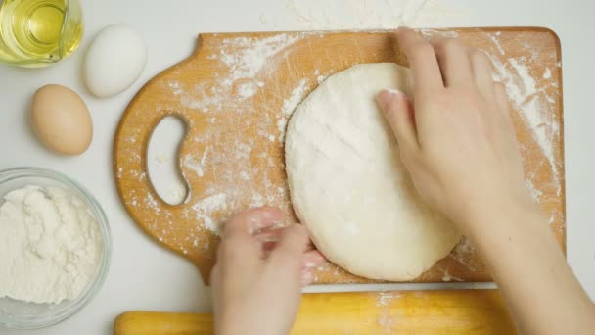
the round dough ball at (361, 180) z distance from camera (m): 0.592
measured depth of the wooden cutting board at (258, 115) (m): 0.626
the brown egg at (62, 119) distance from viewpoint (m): 0.602
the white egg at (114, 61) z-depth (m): 0.606
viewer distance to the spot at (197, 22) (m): 0.648
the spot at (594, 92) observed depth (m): 0.652
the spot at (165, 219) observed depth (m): 0.629
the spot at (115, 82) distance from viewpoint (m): 0.616
